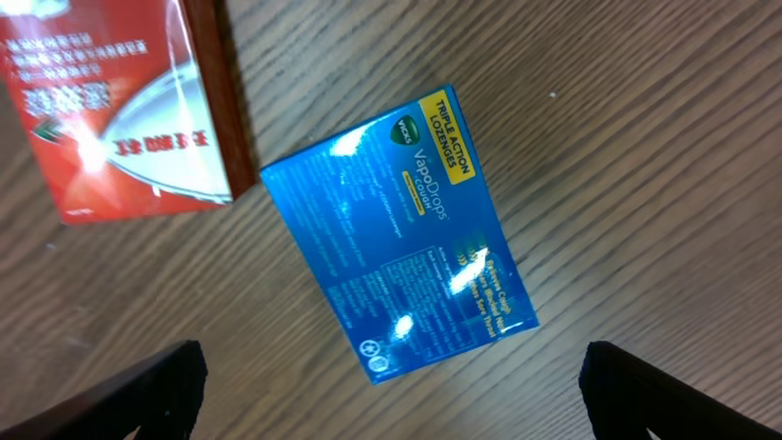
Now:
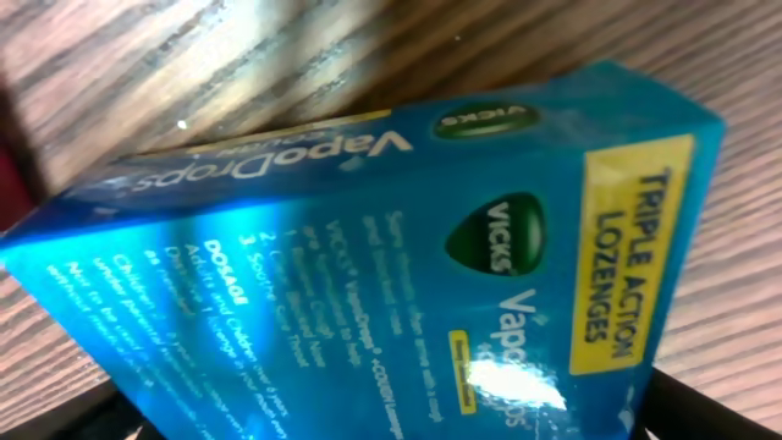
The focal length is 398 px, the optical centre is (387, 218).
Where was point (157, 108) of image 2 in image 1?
[302, 131]
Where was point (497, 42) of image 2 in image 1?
[417, 85]
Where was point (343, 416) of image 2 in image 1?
[385, 229]
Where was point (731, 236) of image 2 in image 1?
[549, 146]
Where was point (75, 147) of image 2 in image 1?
[272, 152]
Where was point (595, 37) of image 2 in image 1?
[450, 76]
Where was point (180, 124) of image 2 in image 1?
[310, 136]
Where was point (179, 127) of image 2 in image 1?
[310, 137]
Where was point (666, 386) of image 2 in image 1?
on the gripper
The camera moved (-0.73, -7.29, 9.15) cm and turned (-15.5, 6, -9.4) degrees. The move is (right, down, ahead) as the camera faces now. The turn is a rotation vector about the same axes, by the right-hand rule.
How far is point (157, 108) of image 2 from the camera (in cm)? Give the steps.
Match in image 1: (302, 131)
Lens distortion: small
With the camera's turn undone = (302, 131) rotated by (15.5, -6, 9.4) degrees = (272, -15)
Disparity in y = -15 - 108 = -123 px
Pixels from centre = -15 - 218 = -233 px
Depth = (focal length * move down - pixels from centre * move ahead) / disparity = (398 * (-7.29) - (-233) * 9.15) / (-123) = (-2901.42 - (-2131.95)) / (-123) = -769.47 / (-123) = 6.3 cm
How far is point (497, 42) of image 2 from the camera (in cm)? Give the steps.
Match in image 1: (417, 85)
Lens distortion: small
With the camera's turn undone = (417, 85) rotated by (15.5, -6, 9.4) degrees = (410, -44)
Disparity in x = 410 - 497 = -87 px
Pixels from centre = 410 - 387 = 23 px
Depth = (focal length * move right - pixels from centre * move ahead) / disparity = (398 * (-0.73) - 23 * 9.15) / (-87) = (-290.54 - 210.45) / (-87) = -500.99 / (-87) = 5.8 cm
